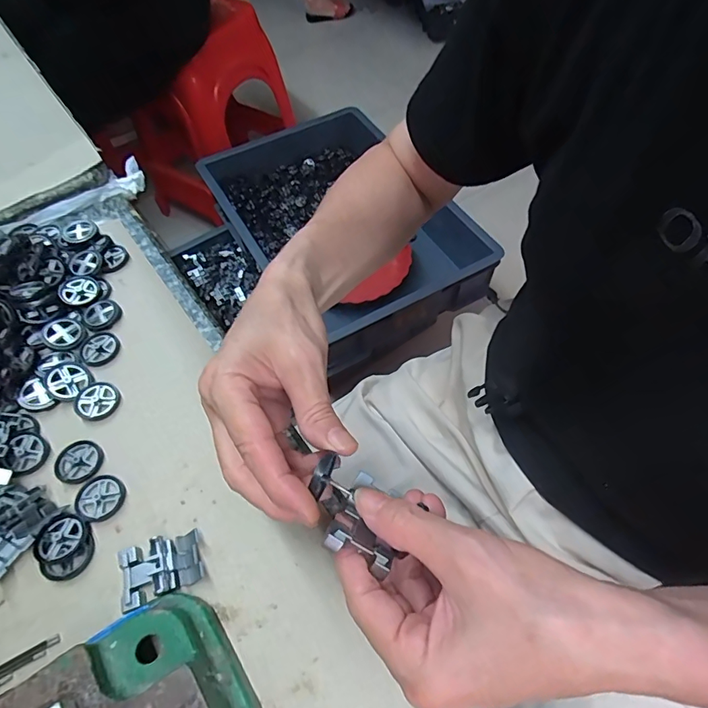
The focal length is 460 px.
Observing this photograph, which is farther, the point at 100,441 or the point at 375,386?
the point at 375,386

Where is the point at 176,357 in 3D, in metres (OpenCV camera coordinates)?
(-0.129, 0.003, 0.344)

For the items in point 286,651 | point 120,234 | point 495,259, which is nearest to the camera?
point 286,651

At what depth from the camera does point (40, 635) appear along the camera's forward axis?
0.244m

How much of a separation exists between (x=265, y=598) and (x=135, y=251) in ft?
0.999

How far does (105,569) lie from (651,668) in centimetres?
26.6

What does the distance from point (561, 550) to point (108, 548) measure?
1.038 feet

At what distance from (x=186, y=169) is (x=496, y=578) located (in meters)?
1.674

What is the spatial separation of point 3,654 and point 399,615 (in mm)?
214

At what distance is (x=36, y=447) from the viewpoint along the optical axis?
304 mm

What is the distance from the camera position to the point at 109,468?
11.65 inches

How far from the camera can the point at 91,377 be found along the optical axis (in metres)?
0.329

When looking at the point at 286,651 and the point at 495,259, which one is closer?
the point at 286,651

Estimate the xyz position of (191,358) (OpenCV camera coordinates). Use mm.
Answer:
(-117, 4, 340)

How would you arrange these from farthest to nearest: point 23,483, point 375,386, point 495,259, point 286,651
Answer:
point 495,259 → point 375,386 → point 23,483 → point 286,651

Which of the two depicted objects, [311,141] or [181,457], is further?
[311,141]

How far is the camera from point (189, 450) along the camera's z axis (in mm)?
299

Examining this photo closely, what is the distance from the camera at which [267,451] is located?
0.676 ft

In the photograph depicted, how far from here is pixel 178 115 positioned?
1.459 m

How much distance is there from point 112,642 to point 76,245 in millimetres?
310

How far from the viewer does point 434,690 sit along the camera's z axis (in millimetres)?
159

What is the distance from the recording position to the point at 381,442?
1.556ft

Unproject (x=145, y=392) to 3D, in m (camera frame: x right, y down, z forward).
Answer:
(-0.144, 0.027, 0.327)
